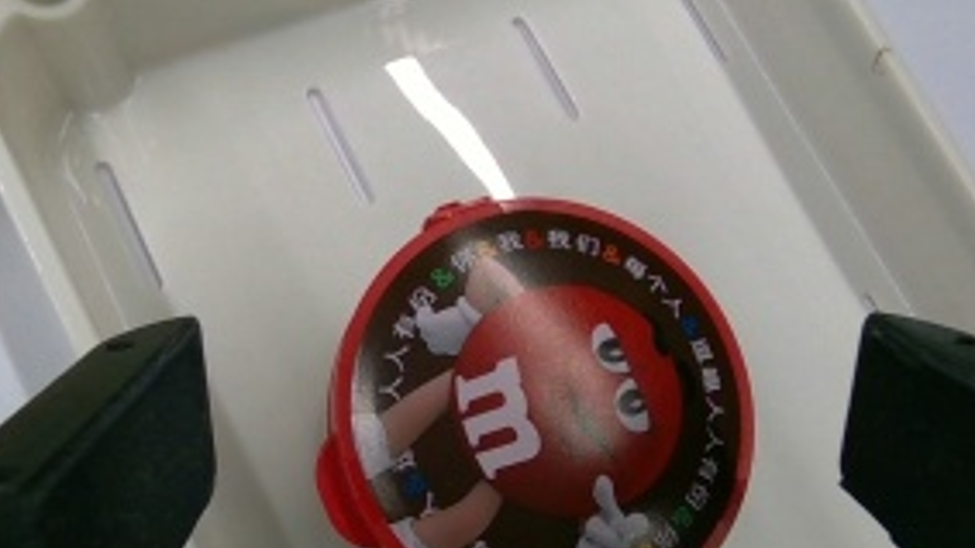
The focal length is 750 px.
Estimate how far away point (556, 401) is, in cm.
10.7
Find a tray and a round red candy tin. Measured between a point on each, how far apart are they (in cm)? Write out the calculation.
Tray: at (373, 53), depth ≈ 20.4 cm
Round red candy tin: at (535, 456), depth ≈ 10.5 cm
Offset across the image ≈ 9.5 cm
Depth offset = 20.4 - 10.5 = 9.9 cm
Total distance = √(offset across the image² + depth offset²) = √(9.5² + 9.9²) = 13.7 cm
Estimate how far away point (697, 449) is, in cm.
11.2
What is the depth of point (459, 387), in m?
0.106
